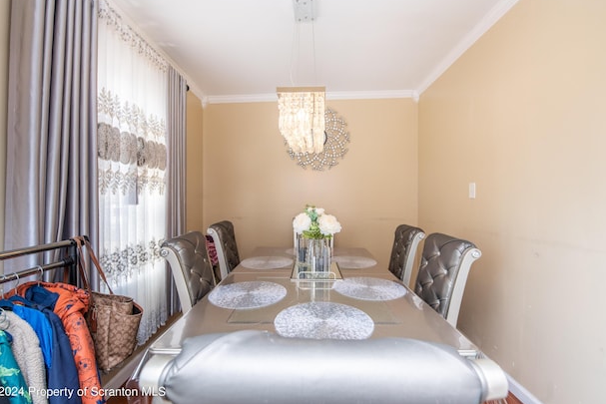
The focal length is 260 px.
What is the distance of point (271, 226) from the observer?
330 centimetres

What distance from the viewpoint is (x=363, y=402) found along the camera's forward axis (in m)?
0.41

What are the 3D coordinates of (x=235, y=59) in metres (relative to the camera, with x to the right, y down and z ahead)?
(-0.62, -1.30, 2.41)

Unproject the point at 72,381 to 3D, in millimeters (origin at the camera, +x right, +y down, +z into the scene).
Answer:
(-787, 614, 927)

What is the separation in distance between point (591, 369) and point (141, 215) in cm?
276

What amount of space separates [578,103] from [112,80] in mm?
2631

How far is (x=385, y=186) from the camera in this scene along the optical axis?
3210 millimetres

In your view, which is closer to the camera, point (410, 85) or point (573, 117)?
point (573, 117)

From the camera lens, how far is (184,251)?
144cm

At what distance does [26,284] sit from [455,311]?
1.85 metres

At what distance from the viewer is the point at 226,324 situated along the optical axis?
3.30ft

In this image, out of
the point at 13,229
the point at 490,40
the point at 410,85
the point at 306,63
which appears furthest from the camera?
the point at 410,85

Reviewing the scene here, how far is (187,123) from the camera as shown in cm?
289

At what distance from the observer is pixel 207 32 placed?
202 cm

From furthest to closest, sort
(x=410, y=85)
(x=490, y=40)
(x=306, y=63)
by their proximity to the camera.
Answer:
(x=410, y=85) > (x=306, y=63) > (x=490, y=40)

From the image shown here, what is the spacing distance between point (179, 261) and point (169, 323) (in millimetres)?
1446

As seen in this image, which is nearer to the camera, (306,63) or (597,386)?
(597,386)

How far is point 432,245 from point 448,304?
359mm

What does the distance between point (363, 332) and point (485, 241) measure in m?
1.51

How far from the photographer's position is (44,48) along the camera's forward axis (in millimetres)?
1240

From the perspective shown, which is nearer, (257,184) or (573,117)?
(573,117)

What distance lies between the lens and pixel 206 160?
11.0 feet

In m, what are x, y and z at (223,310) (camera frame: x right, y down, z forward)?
(-0.34, 0.46, 1.13)
